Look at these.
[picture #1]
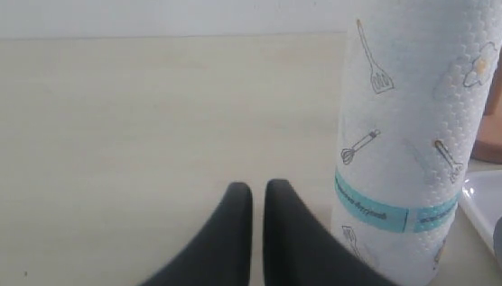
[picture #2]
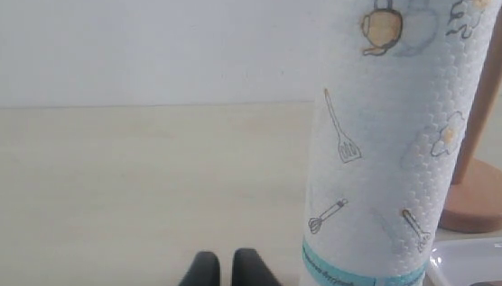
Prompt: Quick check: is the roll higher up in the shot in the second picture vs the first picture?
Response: no

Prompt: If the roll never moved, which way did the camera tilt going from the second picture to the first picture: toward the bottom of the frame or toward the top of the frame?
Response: toward the bottom of the frame

